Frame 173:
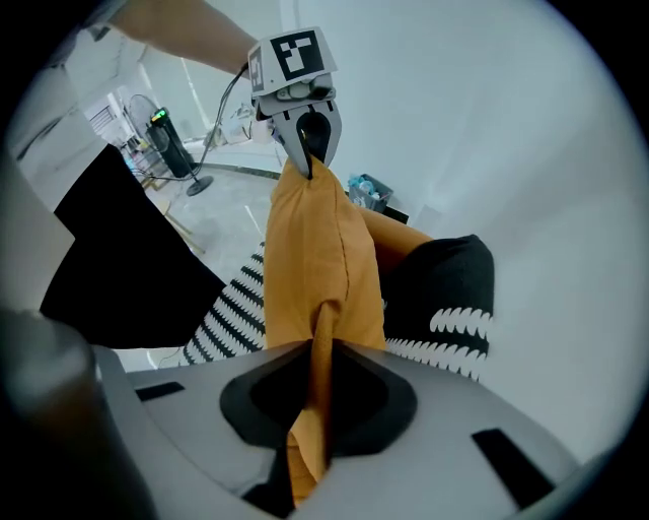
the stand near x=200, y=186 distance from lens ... 138 cm
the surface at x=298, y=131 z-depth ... 17 cm
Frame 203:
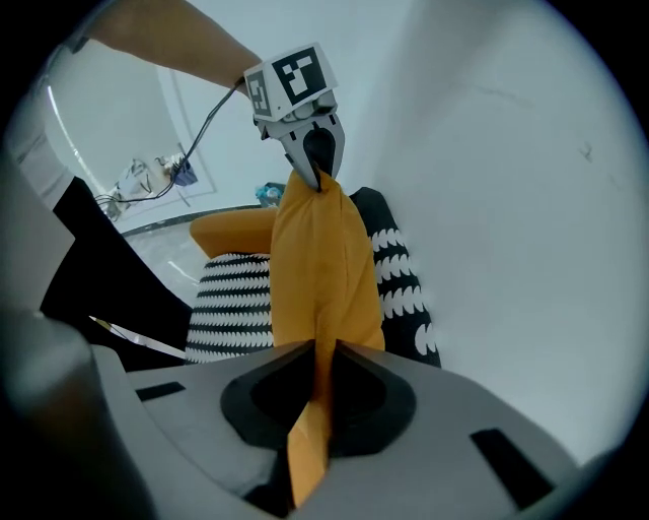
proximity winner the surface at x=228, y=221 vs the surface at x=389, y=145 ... The surface at x=389, y=145
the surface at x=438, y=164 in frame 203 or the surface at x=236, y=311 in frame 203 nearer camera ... The surface at x=438, y=164 in frame 203
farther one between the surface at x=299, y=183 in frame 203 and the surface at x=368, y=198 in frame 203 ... The surface at x=368, y=198 in frame 203
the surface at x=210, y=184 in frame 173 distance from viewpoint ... 141 cm
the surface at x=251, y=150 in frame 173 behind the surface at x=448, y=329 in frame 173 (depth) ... 102 cm
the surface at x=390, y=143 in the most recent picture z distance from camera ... 30 cm
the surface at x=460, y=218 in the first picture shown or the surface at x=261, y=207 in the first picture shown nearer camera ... The surface at x=460, y=218 in the first picture shown
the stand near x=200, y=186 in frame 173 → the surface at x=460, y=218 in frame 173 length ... 236 cm
